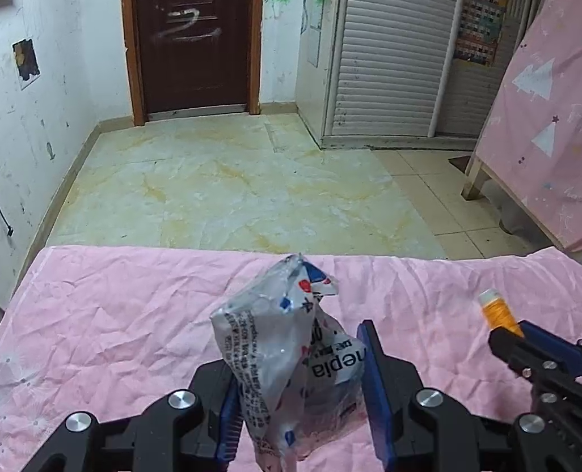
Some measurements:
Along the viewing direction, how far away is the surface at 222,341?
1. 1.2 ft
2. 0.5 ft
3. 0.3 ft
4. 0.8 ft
3
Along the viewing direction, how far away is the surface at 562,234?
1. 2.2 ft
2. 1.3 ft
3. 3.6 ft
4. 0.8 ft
3
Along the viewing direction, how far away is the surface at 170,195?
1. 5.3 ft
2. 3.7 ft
1
